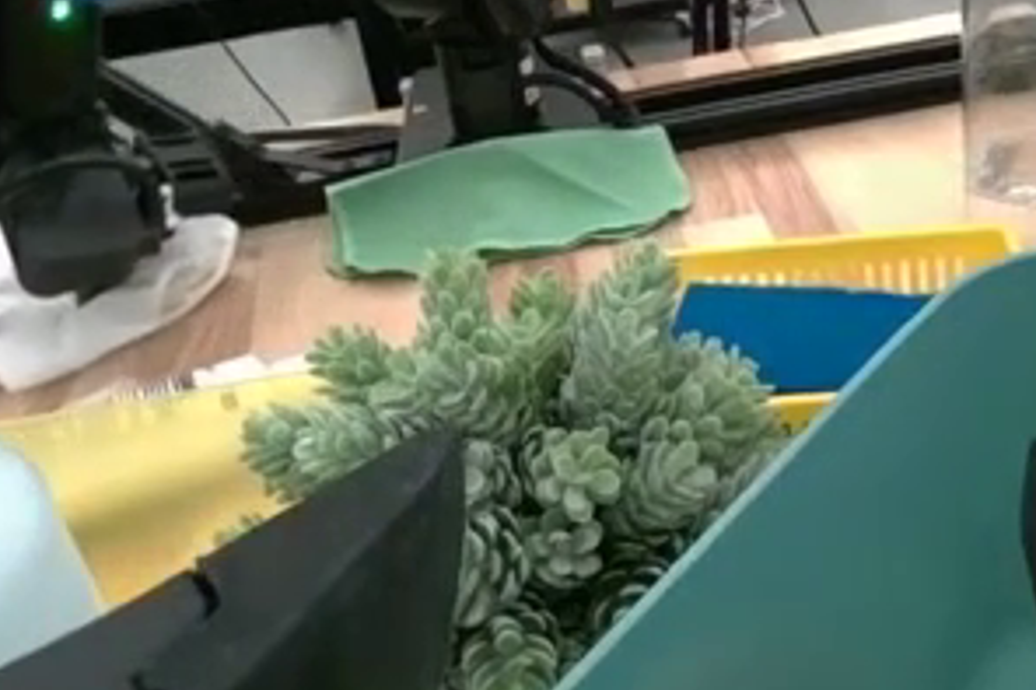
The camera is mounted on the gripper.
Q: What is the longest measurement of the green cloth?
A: 198 mm
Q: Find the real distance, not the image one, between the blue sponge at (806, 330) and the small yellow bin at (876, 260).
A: 61 mm
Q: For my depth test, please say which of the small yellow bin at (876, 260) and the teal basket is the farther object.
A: the small yellow bin
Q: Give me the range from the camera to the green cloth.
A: 645 mm
